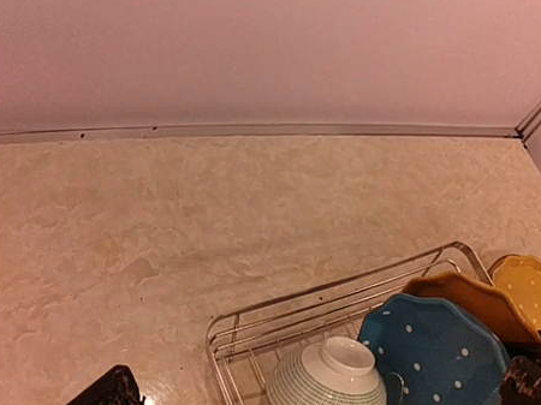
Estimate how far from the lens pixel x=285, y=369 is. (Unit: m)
Approximately 0.335 m.

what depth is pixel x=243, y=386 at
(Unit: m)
It's 0.406 m away.

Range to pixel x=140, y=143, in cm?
I'd estimate 54.6 cm.

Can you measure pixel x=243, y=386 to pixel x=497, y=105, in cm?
Around 70.9 cm, point to point.

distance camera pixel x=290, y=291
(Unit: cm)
Roughly 48.1 cm from the viewpoint.

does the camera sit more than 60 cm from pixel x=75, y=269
No.

